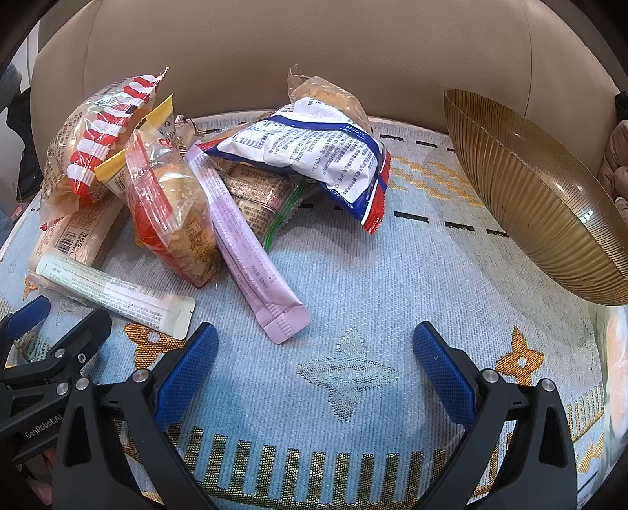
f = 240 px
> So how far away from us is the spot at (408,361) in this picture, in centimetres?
Approximately 9 cm.
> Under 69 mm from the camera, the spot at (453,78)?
no
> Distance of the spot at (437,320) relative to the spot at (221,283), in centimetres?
They're about 11 cm apart.
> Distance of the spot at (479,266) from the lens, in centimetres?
12 cm.
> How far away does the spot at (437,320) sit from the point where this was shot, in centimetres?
Its depth is about 10 cm.
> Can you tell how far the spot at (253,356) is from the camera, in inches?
The depth is 4 in.
